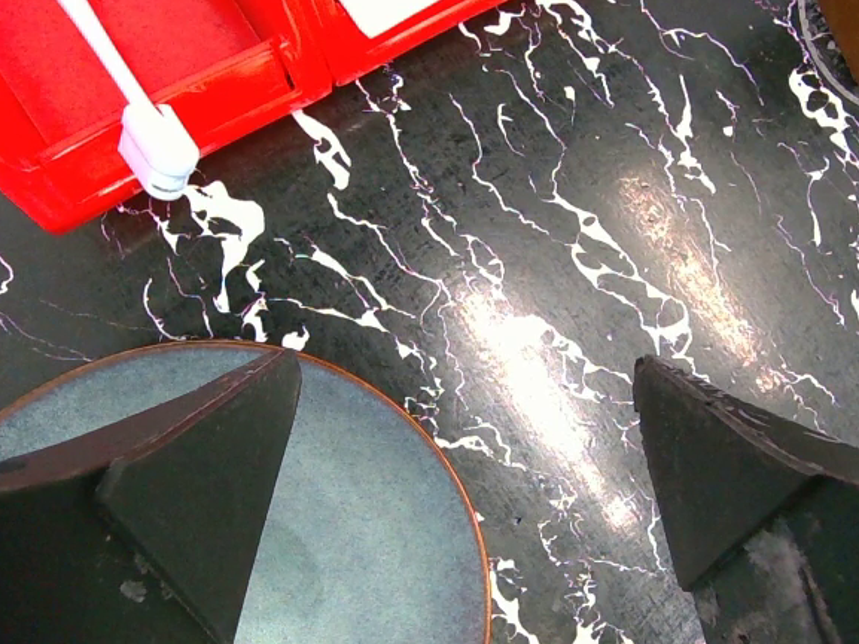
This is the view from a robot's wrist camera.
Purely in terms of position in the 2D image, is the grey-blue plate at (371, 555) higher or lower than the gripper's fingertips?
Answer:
Lower.
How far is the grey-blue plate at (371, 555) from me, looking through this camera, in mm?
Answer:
Roughly 236 millimetres.
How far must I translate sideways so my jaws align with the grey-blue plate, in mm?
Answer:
39 millimetres to the left.
